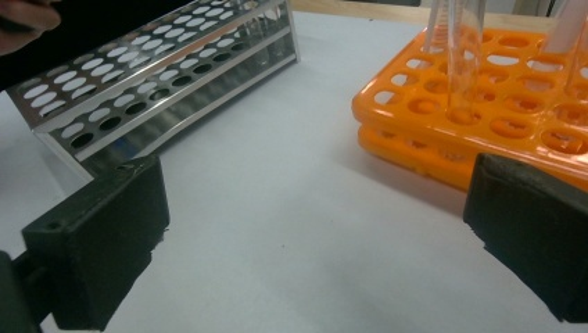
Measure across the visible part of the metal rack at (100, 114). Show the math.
Actual span ≈ 24.0 cm
Edges: (40, 139), (291, 20)
Span in the image = sqrt((291 - 40)^2 + (139 - 20)^2) = 278 px
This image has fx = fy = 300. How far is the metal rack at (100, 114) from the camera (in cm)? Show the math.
Depth = focal length * actual span / span in the image = 300 * 24.0 / 278 = 25.9 cm
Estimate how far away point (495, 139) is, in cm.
14.7
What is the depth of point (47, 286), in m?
0.056
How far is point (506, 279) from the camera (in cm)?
14.7
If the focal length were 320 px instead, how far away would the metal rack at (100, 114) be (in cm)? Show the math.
Depth = focal length * actual span / span in the image = 320 * 24.0 / 278 = 27.6 cm
